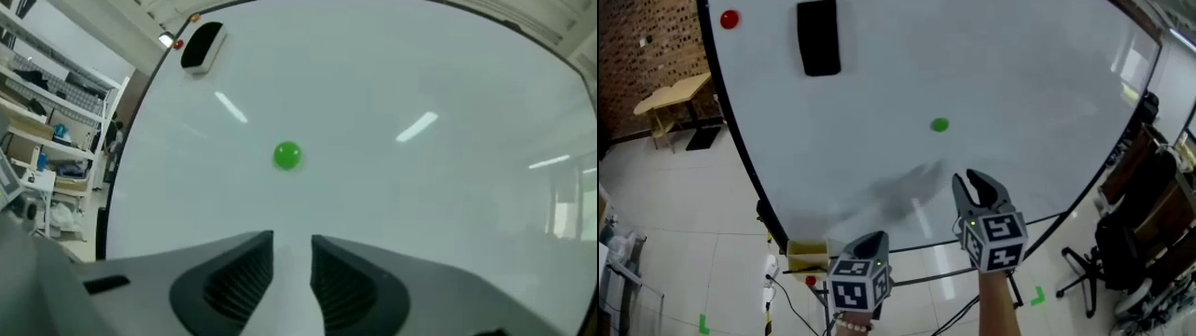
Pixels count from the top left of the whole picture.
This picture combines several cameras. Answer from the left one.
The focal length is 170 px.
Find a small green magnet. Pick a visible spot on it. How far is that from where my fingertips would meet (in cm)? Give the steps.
Where the fingertips would meet: at (280, 226), depth ~ 10.7 cm
Small green magnet: at (287, 156), depth ~ 19.4 cm
Forward = object depth - fingertip depth = 19.4 - 10.7 = 8.7 cm
Right of the fingertips ~ 0.3 cm
Down from the fingertips ~ -4.2 cm
Distance = sqrt(forward**2 + right**2 + down**2) = sqrt(8.7**2 + 0.3**2 + (-4.2)**2) = 9.7 cm
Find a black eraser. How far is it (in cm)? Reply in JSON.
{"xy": [203, 45], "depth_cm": 26.7}
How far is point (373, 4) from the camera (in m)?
0.247
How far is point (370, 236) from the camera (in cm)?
15.5
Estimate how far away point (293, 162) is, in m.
0.192
